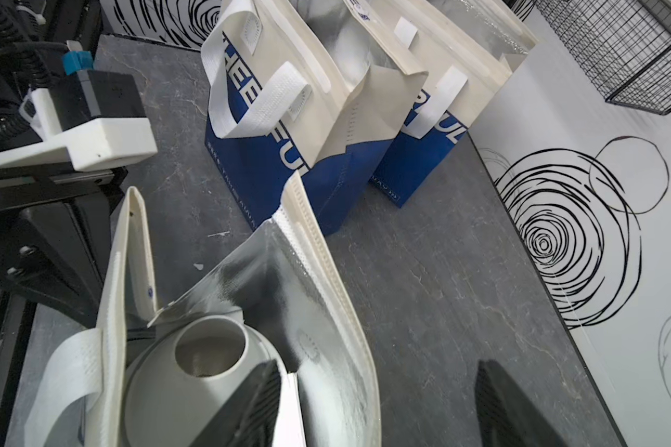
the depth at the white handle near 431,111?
44.9 cm
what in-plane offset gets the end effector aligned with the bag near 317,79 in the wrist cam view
Left by 5.3 cm, up by 2.8 cm
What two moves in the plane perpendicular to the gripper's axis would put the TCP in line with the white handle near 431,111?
Right by 6.5 cm, down by 4.1 cm
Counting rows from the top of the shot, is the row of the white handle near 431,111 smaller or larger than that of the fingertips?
Smaller
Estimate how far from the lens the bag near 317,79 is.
28.5 cm
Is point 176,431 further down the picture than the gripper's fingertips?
Yes
